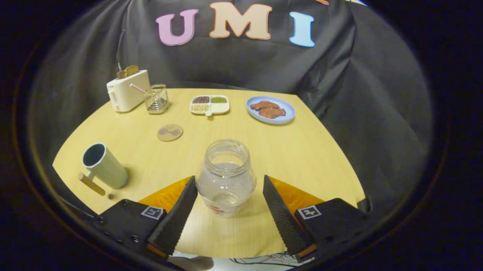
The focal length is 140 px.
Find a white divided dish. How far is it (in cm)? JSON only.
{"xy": [217, 109], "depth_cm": 48.1}
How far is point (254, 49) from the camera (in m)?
0.646
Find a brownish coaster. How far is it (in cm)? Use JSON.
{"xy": [169, 132], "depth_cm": 37.5}
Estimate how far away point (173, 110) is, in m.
0.495
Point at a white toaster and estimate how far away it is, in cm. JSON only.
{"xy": [126, 97], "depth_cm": 43.6}
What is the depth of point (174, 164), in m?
0.285
